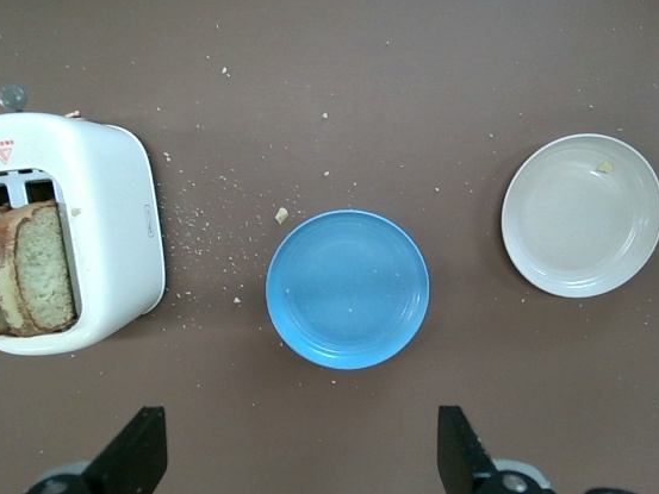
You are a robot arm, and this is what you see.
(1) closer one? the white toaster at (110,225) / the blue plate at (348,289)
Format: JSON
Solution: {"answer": "white toaster"}
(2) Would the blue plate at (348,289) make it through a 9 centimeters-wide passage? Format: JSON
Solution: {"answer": false}
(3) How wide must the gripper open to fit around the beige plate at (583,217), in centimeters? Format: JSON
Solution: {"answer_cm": 19.9}
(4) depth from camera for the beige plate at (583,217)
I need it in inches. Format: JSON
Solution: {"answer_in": 22.2}
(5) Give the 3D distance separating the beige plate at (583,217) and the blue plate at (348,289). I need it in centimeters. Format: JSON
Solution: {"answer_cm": 30.2}
